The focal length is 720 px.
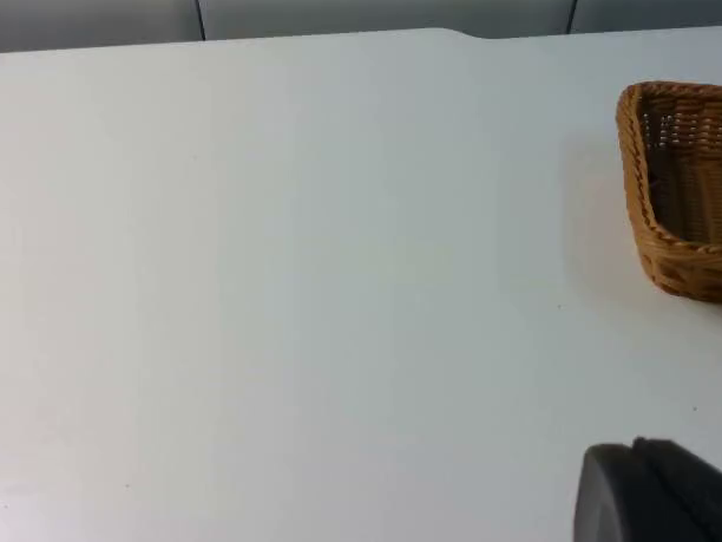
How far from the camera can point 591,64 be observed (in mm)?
730

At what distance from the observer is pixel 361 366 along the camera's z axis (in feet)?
1.573

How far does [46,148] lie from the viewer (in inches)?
25.25

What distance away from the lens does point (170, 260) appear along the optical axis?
0.547m

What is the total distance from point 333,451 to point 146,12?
0.569 metres

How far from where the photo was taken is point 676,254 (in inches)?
19.22

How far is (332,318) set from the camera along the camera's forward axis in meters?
0.508

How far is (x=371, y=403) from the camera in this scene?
0.460m

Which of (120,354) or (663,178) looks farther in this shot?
(663,178)

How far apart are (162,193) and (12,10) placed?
1.150 ft

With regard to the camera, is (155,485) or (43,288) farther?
(43,288)

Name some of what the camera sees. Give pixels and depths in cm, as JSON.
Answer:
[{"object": "basket", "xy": [642, 197], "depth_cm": 51.2}]

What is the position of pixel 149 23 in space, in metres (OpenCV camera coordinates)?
(-0.231, -0.270, 0.803)

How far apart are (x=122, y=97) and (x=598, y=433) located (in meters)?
0.521

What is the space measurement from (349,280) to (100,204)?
218 mm

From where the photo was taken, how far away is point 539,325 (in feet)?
1.651

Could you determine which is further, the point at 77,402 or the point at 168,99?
the point at 168,99

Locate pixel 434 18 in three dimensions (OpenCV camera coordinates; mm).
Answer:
(81, -278, 808)
